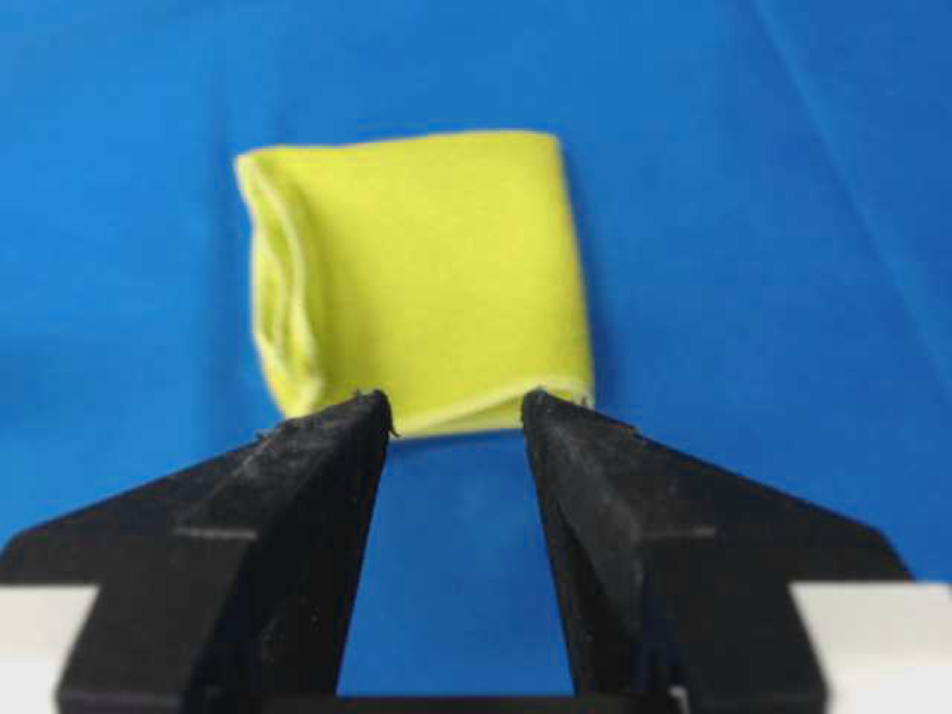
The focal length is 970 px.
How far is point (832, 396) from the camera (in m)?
0.376
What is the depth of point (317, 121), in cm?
49.1
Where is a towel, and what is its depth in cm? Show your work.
Pixel: (424, 277)
Opposite edges: (252, 300), (581, 272)
Apparent size = √((581 - 252)² + (300 - 272)²) = 330 px
True size ≈ 14.0 cm
Distance from the camera = focal length · true size / apparent size = 970 · 14.0 / 330 = 41.2 cm
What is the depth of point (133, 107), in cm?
51.1
